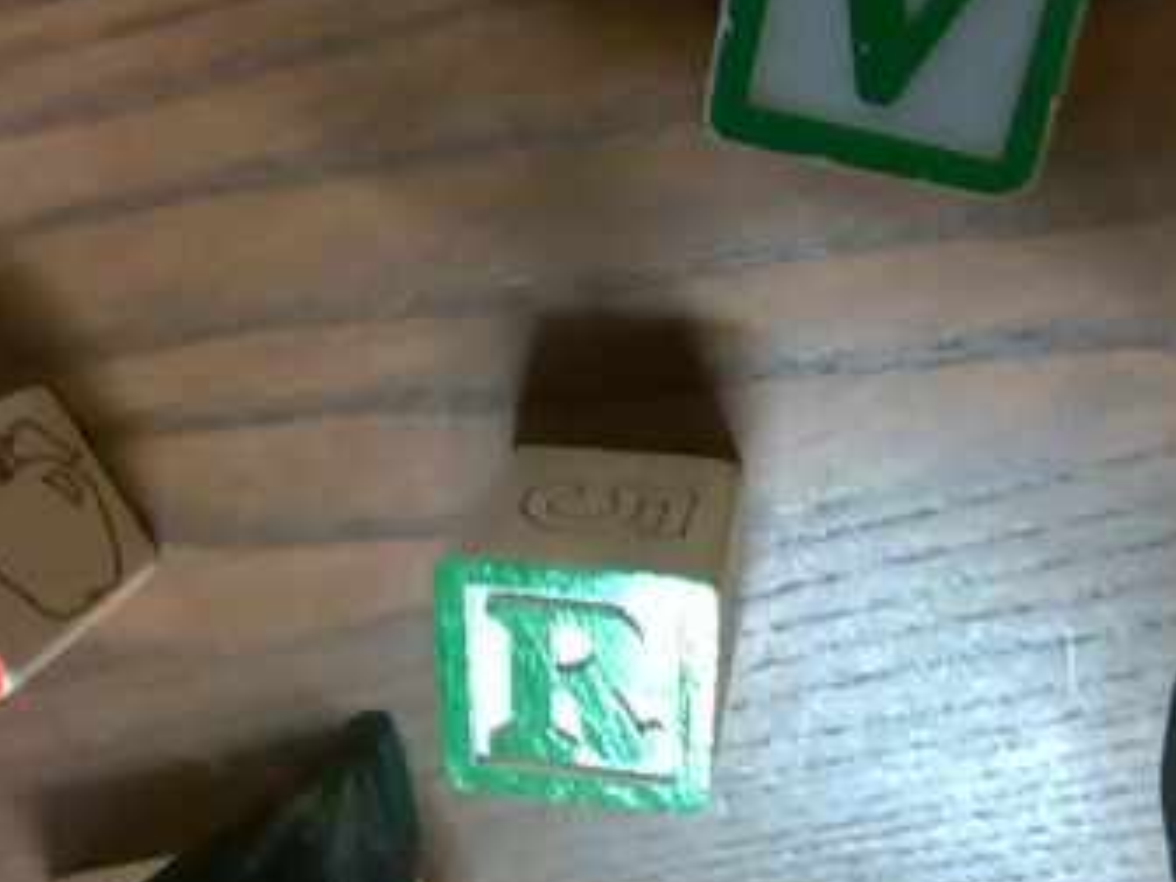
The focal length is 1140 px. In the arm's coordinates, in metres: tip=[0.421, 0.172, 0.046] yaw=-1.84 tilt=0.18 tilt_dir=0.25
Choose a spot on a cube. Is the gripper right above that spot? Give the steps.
Cube: at (596, 561)
Spot straight below the gripper: (798, 543)
Gap right in the picture: about -0.019 m
Gap up in the picture: about 0.010 m
Picture right, in the arm's axes = (cos(yaw), sin(yaw)) = (cos(-1.84), sin(-1.84)) = (-0.266, -0.964)
Picture up, in the arm's axes = (-sin(yaw), cos(yaw)) = (0.964, -0.266)
Move = gap right * picture right + gap up * picture up = -0.019 * (-0.266, -0.964) + 0.010 * (0.964, -0.266) = (0.015, 0.016) m
New position = tip + move = (0.421, 0.172) + (0.015, 0.016) = (0.436, 0.188) m
Length of the move = sqrt(0.015^2 + 0.016^2) = 0.022 m
Lined up (within 0.02 m)? 0.022 >= 0.02, so no
